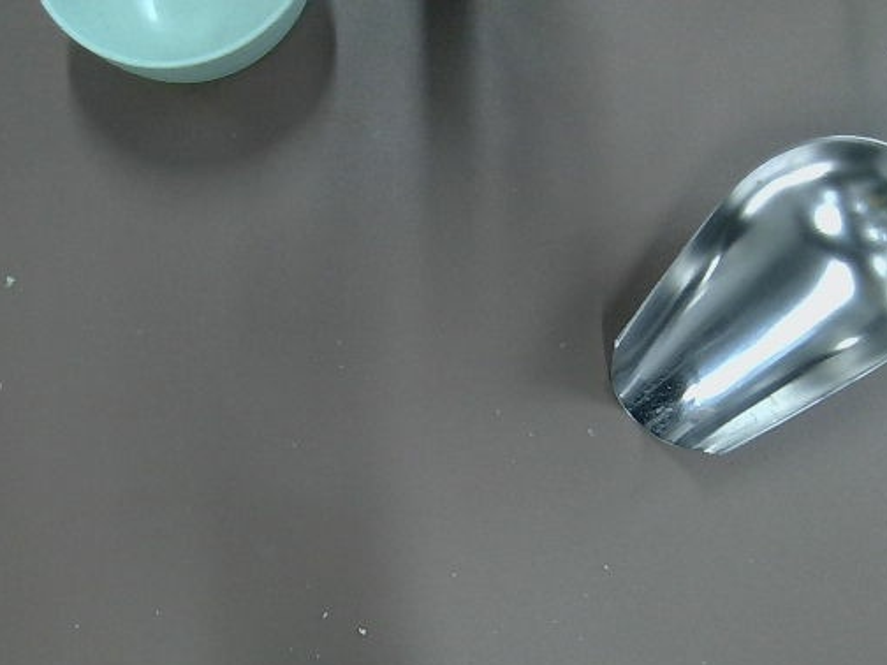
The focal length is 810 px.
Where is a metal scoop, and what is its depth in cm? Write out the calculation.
Location: (769, 298)
Opposite edges: (726, 198), (844, 387)
Apparent span = √((844 - 726)² + (387 - 198)²) = 223 px
Physical span ≈ 9.7 cm
Distance = focal length × physical span / apparent span = 810 × 9.7 / 223 = 35.2 cm
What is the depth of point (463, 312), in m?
0.393
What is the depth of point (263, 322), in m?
0.402
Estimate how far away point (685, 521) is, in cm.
38.0
